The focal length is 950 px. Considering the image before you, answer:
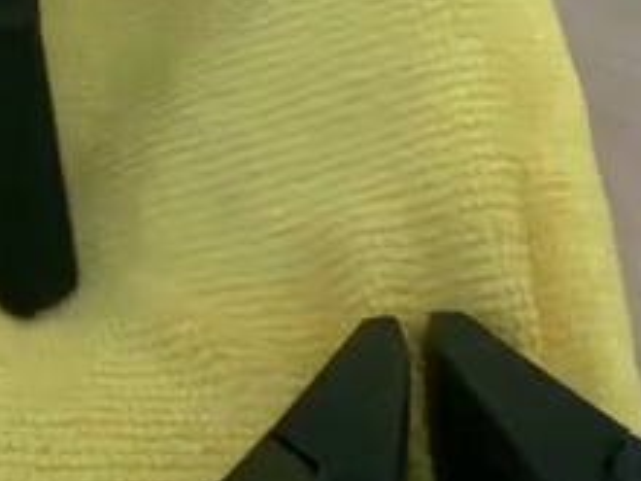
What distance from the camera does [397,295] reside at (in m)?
0.113

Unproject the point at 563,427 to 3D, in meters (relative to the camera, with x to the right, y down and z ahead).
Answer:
(0.020, 0.015, 0.077)

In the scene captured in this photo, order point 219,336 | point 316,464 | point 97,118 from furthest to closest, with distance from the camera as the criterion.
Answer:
1. point 97,118
2. point 219,336
3. point 316,464

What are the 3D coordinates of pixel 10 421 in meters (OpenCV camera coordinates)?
(-0.036, 0.021, 0.112)

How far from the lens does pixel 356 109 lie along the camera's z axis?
124mm

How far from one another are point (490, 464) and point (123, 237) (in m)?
0.068

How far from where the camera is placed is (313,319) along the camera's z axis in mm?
116

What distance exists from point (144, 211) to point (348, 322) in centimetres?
3.5

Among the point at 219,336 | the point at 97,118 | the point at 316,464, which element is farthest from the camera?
the point at 97,118

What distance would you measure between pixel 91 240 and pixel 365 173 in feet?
0.131

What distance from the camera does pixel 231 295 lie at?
121mm

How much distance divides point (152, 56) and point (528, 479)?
9.7 cm

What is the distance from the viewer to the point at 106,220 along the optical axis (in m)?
0.132

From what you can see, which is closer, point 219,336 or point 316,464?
point 316,464

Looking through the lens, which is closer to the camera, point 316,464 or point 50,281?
point 316,464

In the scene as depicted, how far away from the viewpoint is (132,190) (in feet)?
0.435

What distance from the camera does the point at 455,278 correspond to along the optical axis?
0.111m

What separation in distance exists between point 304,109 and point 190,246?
0.024m

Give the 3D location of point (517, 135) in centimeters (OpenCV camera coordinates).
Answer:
(2.6, -1.4, 12.3)

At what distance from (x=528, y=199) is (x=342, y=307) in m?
0.027

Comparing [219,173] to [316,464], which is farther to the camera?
[219,173]

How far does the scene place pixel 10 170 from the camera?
0.395 ft

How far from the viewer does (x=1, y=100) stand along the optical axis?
11.9 cm
